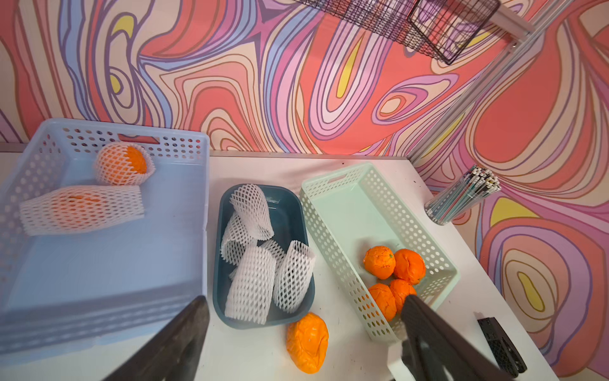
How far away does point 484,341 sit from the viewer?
491 millimetres

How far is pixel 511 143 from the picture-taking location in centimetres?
60.6

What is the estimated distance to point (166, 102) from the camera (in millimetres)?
449

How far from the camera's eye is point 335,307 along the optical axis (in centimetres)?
42.4

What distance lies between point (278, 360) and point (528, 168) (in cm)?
75.5

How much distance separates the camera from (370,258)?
0.466 m

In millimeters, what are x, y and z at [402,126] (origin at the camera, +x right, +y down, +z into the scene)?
(334, -196, 738)

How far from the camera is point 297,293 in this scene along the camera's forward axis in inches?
13.85

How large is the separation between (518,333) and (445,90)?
651mm

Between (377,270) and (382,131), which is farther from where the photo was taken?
(382,131)

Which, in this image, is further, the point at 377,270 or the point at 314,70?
the point at 314,70

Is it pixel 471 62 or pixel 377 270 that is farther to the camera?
pixel 471 62

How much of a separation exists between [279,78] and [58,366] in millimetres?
556

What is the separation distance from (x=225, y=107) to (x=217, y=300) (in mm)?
383

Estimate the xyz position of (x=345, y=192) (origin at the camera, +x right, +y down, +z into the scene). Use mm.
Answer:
(116, 14, 617)

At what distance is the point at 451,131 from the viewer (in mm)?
749

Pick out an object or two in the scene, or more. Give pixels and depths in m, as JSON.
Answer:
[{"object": "blue basket", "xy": [108, 264], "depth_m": 0.341}, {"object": "dark teal tray", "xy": [289, 203], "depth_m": 0.480}]

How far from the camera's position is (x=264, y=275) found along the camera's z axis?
32.6cm
